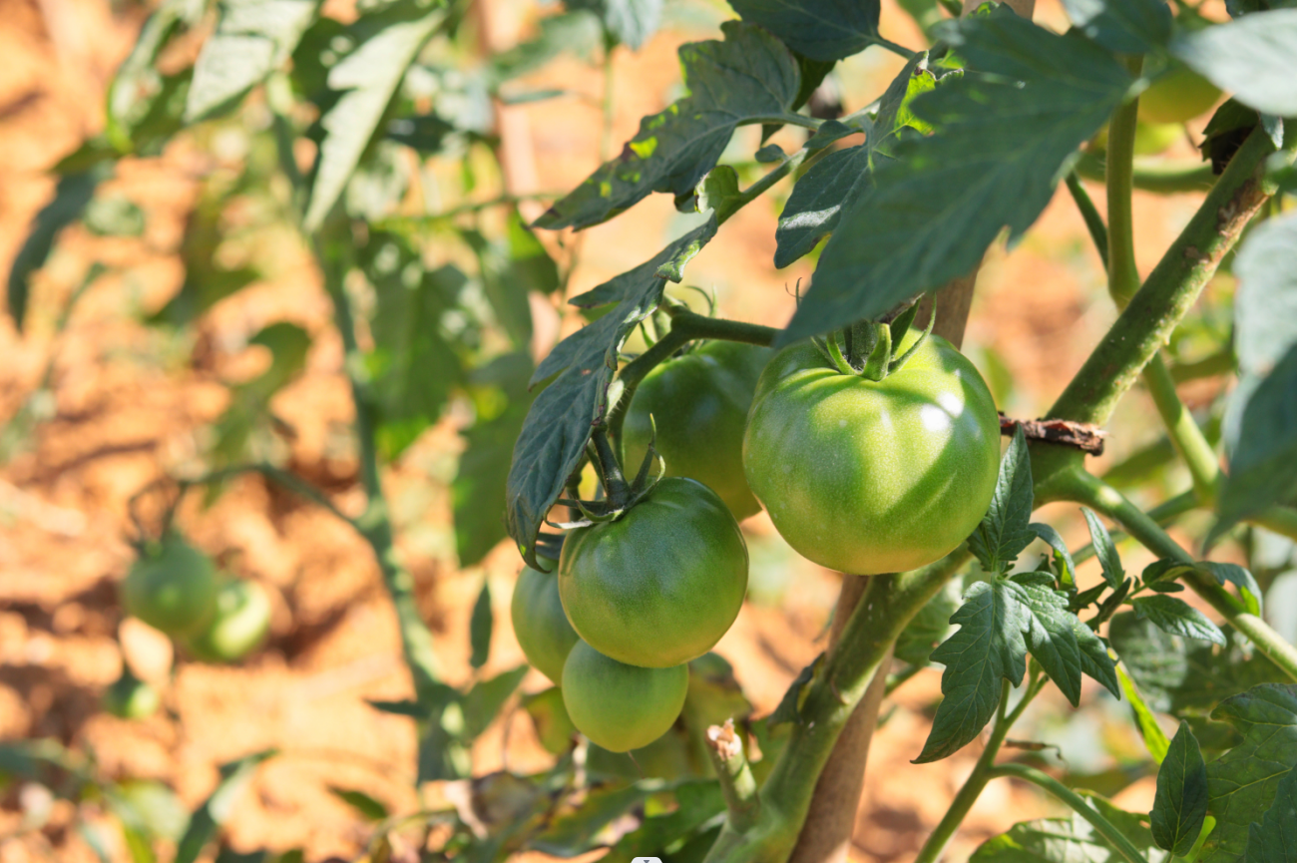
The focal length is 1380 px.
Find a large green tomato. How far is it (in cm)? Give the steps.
Pixel: (873, 456)
Opposite edges: (743, 456), (998, 458)
Apparent span = √((998 − 743)² + (458 − 456)²) = 255 px
Actual span ≈ 7.2 cm
Distance = focal length × actual span / apparent span = 1380 × 7.2 / 255 = 39.0 cm
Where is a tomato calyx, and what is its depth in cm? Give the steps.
Pixel: (873, 344)
Opposite edges: (825, 358), (935, 319)
Apparent span = √((935 − 825)² + (358 − 319)²) = 117 px
Actual span ≈ 3.4 cm
Distance = focal length × actual span / apparent span = 1380 × 3.4 / 117 = 40.1 cm
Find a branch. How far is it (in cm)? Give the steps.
Pixel: (1170, 288)
Opposite edges: (1075, 418), (1271, 146)
Apparent span = √((1271 − 1075)² + (418 − 146)²) = 335 px
Actual span ≈ 10.7 cm
Distance = focal length × actual span / apparent span = 1380 × 10.7 / 335 = 44.1 cm
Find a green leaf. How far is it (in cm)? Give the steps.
Pixel: (964, 169)
Opposite edges: (785, 343), (1085, 39)
Apparent span = √((1085 − 785)² + (343 − 39)²) = 427 px
Actual span ≈ 9.7 cm
Distance = focal length × actual span / apparent span = 1380 × 9.7 / 427 = 31.3 cm
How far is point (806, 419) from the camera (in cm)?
39.4
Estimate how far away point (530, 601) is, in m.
0.488
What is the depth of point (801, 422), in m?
0.394
